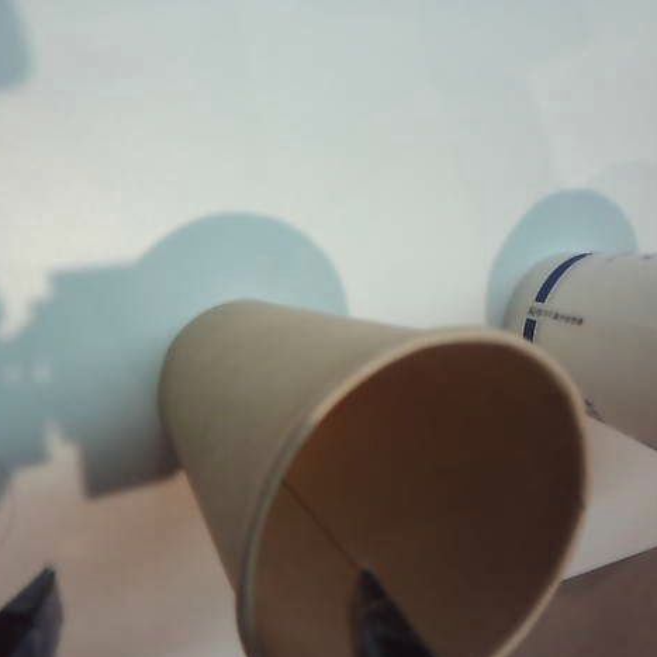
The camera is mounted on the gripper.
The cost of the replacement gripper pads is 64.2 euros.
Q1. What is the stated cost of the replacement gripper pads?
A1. 64.2 euros

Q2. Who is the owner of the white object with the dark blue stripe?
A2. The photo does not show who owns the white object with the dark blue stripe, so I cannot tell.

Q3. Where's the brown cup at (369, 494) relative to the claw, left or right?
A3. right

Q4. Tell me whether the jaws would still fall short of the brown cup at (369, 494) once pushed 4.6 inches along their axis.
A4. No.

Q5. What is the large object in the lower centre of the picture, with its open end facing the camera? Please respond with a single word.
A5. Cup

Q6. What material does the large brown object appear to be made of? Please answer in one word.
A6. Paper

